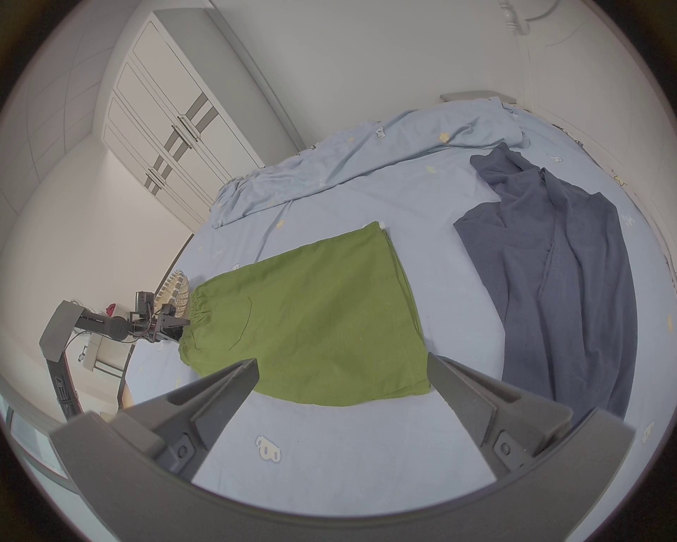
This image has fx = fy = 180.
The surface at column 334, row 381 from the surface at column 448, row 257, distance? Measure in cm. 23.3 centimeters.
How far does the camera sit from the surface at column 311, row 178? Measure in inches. 21.8 inches.
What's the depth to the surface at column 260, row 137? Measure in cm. 102.0 centimeters.
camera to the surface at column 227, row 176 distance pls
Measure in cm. 118.3 centimeters.
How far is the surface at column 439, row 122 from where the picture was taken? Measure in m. 0.396 meters.
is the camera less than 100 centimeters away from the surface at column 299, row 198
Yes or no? Yes.
